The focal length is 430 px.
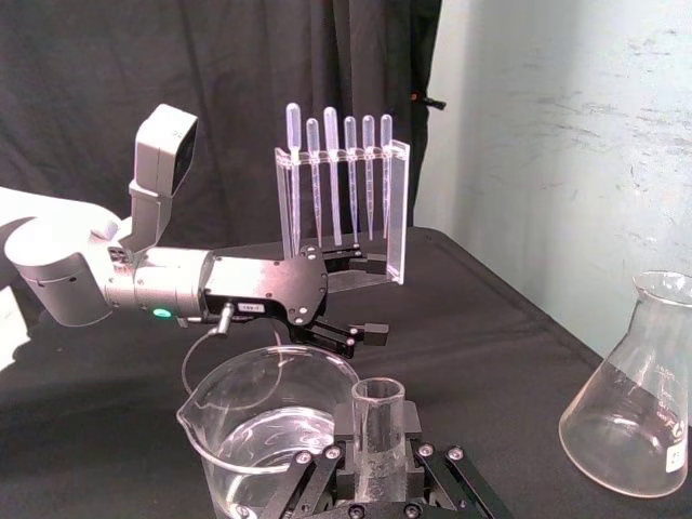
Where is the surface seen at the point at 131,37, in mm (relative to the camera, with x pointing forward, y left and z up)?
(1016, 527, 553)

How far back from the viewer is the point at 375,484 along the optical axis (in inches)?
5.56

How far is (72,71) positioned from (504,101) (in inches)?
41.54

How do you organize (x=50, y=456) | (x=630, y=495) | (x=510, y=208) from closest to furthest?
(x=630, y=495), (x=50, y=456), (x=510, y=208)

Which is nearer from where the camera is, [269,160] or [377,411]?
[377,411]

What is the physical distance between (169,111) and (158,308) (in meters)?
0.16

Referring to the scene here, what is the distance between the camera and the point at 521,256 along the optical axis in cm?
102.0

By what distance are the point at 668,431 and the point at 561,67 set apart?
74.3 cm

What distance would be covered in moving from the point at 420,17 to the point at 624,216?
2.153ft

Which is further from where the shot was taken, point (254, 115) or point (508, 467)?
point (254, 115)

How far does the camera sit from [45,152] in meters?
1.12

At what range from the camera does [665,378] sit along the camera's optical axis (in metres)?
0.28

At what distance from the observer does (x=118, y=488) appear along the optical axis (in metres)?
0.32

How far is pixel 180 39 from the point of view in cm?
102.1

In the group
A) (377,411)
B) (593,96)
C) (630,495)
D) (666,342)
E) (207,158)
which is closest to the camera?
(377,411)

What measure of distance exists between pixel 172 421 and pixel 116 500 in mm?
76

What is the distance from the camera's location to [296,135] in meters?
0.48

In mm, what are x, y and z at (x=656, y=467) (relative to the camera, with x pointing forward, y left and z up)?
(288, -210, -138)

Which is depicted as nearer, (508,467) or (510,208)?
(508,467)

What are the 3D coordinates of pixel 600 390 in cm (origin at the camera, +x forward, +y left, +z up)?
(30.6, -18.2, -9.0)

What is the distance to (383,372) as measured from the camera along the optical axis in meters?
0.43

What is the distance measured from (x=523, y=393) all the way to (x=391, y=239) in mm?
274

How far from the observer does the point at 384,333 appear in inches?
12.65
